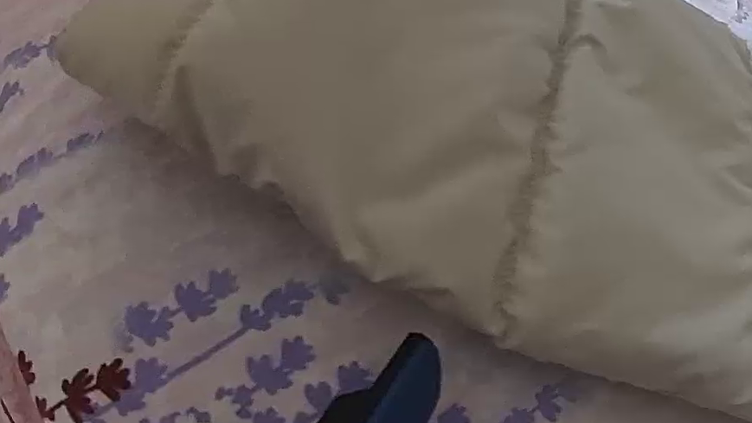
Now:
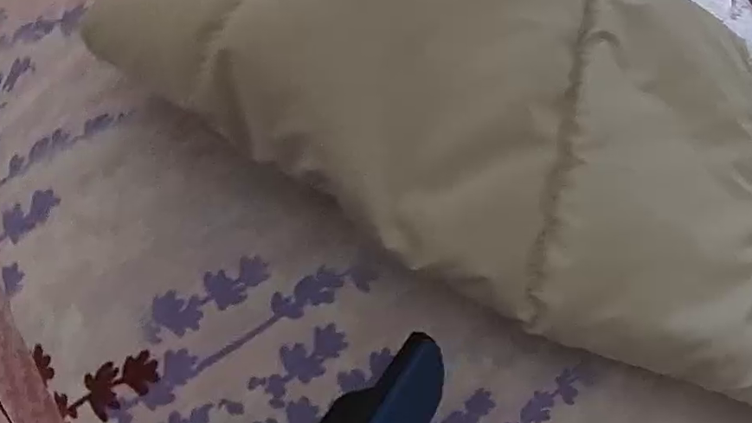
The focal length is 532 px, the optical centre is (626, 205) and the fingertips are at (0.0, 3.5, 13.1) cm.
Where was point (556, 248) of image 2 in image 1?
[528, 259]
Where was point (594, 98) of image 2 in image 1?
[573, 103]
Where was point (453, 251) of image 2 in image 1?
[415, 263]
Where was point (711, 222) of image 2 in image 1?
[703, 229]
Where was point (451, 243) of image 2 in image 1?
[412, 255]
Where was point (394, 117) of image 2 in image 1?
[352, 128]
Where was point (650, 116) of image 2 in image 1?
[636, 120]
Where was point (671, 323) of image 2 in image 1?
[655, 335]
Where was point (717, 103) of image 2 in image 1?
[711, 105]
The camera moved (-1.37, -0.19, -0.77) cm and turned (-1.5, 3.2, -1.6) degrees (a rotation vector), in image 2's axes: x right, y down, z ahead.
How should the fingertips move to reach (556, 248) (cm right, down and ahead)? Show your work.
In image 1: (528, 259)
Lens distortion: small
Without the rotation = (528, 259) rotated by (1.5, -3.2, 1.6) degrees = (496, 242)
Disparity in x = 496 − 556 = -60 px
Pixels from centre = 496 − 626 = -130 px
Depth = (focal length × move right − pixels from centre × move ahead) / disparity = (532 × (-1.37) − (-130) × (-0.77)) / (-60) = (-728.84 − 100.1) / (-60) = -828.94 / (-60) = 13.8 cm
Right of the camera = (x − centre x) × depth / focal length = (556 − 626) × 13.8 / 532 = -1.8 cm
Down from the camera = (y − centre y) × depth / focal length = (248 − 205) × 13.8 / 532 = 1.1 cm
From the fingertips = (right, down, depth) − fingertips = (-1.8, 1.1, 13.8) − (0.0, 3.5, 13.1) = (-1.8, -2.4, 0.7) cm
Between the fingers? no
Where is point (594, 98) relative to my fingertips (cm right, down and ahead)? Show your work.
In image 1: (573, 103)
Lens distortion: small
Without the rotation = (573, 103) rotated by (1.5, -3.2, 1.6) degrees = (546, 86)
Disparity in x = 546 − 594 = -48 px
Pixels from centre = 546 − 626 = -80 px
Depth = (focal length × move right − pixels from centre × move ahead) / disparity = (532 × (-1.37) − (-80) × (-0.77)) / (-48) = (-728.84 − 61.6) / (-48) = -790.44 / (-48) = 16.5 cm
Right of the camera = (x − centre x) × depth / focal length = (594 − 626) × 16.5 / 532 = -1.0 cm
Down from the camera = (y − centre y) × depth / focal length = (98 − 205) × 16.5 / 532 = -3.3 cm
From the fingertips = (right, down, depth) − fingertips = (-1.0, -3.3, 16.5) − (0.0, 3.5, 13.1) = (-1.0, -6.8, 3.4) cm
Between the fingers? no
